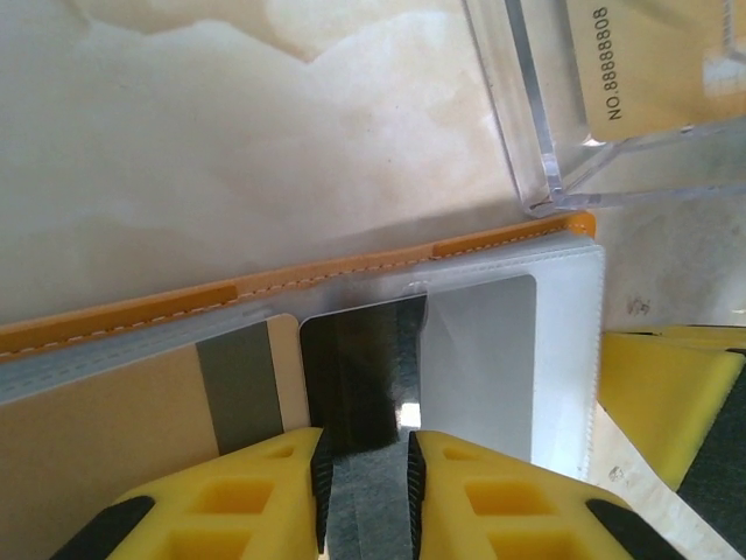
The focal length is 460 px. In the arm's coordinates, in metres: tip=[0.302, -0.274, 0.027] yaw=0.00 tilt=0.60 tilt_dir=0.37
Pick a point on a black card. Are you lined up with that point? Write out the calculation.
Black card: pixel (356, 368)
Going straight down, the gripper lands at: (361, 443)
Error right in the picture ≈ -0.001 m
Error up in the picture ≈ 0.017 m
Picture right, in the arm's axes = (cos(yaw), sin(yaw)) = (cos(0.00), sin(0.00)) = (1.000, 0.000)
Picture up, in the arm's axes = (-sin(yaw), cos(yaw)) = (0.000, 1.000)
Move = error right × picture right + error up × picture up = -0.001 × (1.000, 0.000) + 0.017 × (0.000, 1.000) = (-0.001, 0.017) m
Target = tip + move = (0.302, -0.274) + (-0.001, 0.017) = (0.301, -0.257) m
Distance to move = √((-0.001)² + 0.017²) = 0.017 m
Lined up (within 0.02 m)? 0.017 < 0.02, so yes
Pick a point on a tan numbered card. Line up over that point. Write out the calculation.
Tan numbered card: pixel (653, 58)
Going straight down, the gripper lands at: (361, 443)
Error right in the picture ≈ 0.065 m
Error up in the picture ≈ 0.080 m
Picture right, in the arm's axes = (cos(yaw), sin(yaw)) = (cos(0.00), sin(0.00)) = (1.000, 0.000)
Picture up, in the arm's axes = (-sin(yaw), cos(yaw)) = (0.000, 1.000)
Move = error right × picture right + error up × picture up = 0.065 × (1.000, 0.000) + 0.080 × (0.000, 1.000) = (0.065, 0.080) m
Target = tip + move = (0.302, -0.274) + (0.065, 0.080) = (0.367, -0.194) m
Distance to move = √(0.065² + 0.080²) = 0.103 m
Lined up already (within 0.02 m)? 0.103 ≥ 0.02, so no
